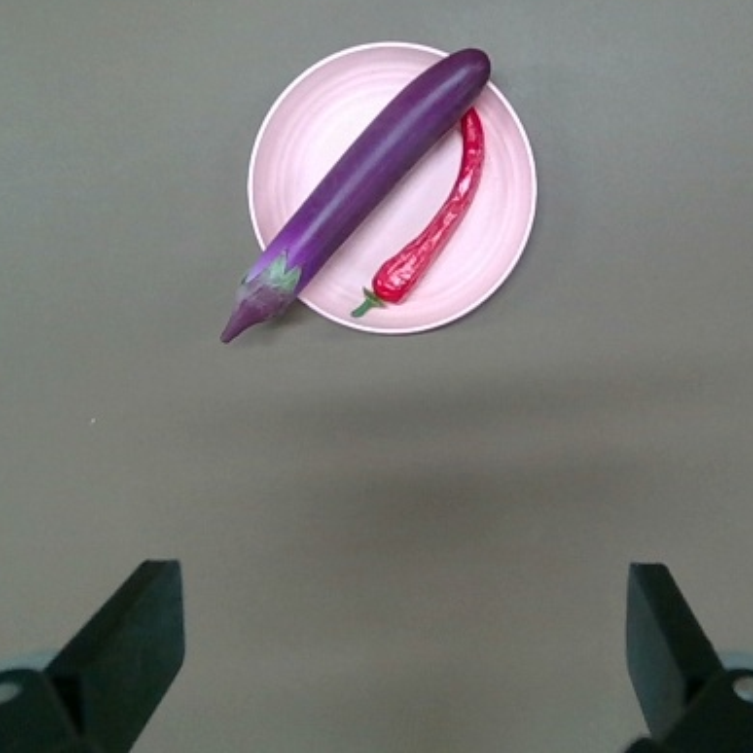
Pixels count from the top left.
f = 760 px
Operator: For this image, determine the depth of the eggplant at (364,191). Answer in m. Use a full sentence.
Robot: From the viewpoint of this photo, the eggplant at (364,191) is 0.471 m away.
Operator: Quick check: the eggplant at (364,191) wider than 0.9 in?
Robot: yep
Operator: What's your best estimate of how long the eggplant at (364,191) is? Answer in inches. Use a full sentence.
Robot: The estimate for the length of the eggplant at (364,191) is 9.7 in.
